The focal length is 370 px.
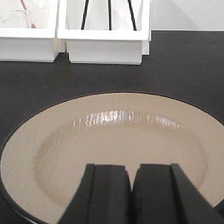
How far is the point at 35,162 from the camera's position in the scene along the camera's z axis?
1.153 feet

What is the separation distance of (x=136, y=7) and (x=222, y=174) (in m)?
0.490

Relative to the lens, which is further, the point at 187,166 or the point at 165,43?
the point at 165,43

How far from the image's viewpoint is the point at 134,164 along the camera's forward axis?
0.365 metres

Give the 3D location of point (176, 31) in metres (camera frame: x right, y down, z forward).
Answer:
(0.145, -0.180, 0.806)

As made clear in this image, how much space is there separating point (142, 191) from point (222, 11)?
75.5 centimetres

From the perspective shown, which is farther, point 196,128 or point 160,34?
point 160,34

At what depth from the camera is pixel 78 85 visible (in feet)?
1.900

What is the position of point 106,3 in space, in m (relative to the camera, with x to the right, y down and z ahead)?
(-0.011, -0.222, 0.743)

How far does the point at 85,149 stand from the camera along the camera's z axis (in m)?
0.387

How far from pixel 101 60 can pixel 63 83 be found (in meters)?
0.096

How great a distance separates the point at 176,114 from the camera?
0.407 m

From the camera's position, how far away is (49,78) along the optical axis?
0.601m

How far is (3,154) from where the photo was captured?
0.347 meters

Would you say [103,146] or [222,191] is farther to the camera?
[103,146]

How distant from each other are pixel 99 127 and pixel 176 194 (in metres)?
0.317

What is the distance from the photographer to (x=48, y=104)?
527mm

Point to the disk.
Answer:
(118,131)
